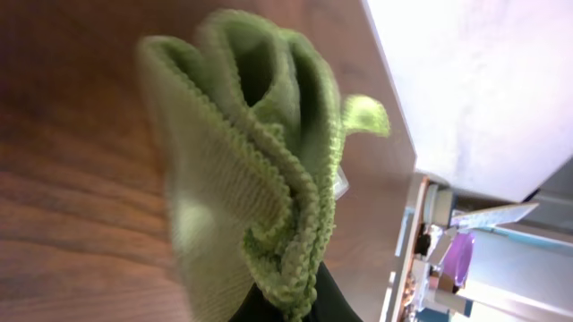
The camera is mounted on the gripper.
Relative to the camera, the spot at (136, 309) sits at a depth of 167 mm.
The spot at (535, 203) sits 1255 mm from the camera.
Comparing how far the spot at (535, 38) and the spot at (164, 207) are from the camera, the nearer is the spot at (164, 207).
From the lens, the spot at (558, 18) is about 367 mm away.
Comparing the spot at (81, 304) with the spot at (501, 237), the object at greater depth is the spot at (501, 237).
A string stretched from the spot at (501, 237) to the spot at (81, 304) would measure 2557 mm.
